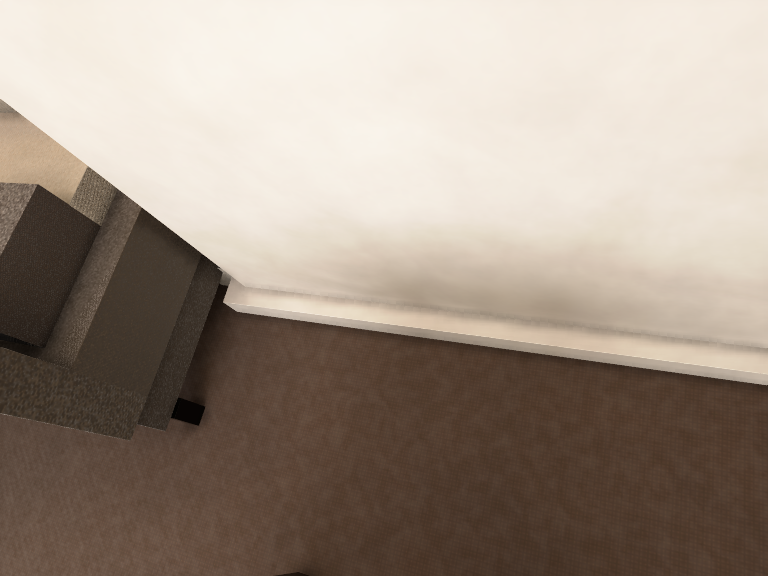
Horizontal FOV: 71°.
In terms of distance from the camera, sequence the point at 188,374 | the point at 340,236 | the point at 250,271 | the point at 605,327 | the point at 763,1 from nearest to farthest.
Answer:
the point at 763,1 < the point at 340,236 < the point at 605,327 < the point at 250,271 < the point at 188,374

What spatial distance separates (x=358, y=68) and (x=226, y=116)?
12.47 inches

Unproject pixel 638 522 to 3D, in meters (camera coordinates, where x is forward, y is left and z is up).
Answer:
(1.419, -0.668, -0.616)

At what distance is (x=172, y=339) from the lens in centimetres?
176.9

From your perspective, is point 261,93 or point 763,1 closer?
point 763,1

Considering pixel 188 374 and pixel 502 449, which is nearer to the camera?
pixel 502 449

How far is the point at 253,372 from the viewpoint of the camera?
6.357 ft

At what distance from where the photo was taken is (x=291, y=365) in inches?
74.95

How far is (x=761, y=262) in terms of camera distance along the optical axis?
1030 millimetres

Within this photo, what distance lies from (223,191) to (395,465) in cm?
95.8

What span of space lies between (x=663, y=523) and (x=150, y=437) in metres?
1.67

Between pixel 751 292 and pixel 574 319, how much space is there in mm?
457

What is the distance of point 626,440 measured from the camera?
1.50 metres

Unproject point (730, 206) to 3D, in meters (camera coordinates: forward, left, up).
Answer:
(0.894, -0.573, 0.135)

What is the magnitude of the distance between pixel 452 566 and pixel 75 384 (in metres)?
1.13

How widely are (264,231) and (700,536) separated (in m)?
1.37

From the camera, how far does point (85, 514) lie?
190.8 centimetres

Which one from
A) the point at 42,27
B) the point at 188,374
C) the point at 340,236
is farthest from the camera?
the point at 188,374

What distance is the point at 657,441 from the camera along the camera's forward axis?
148.0cm

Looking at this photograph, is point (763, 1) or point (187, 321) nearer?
point (763, 1)

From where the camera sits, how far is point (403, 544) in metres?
1.56

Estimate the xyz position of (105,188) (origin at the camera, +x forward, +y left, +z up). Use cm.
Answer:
(158.9, 81.9, 29.3)

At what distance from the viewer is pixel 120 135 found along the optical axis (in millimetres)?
1145
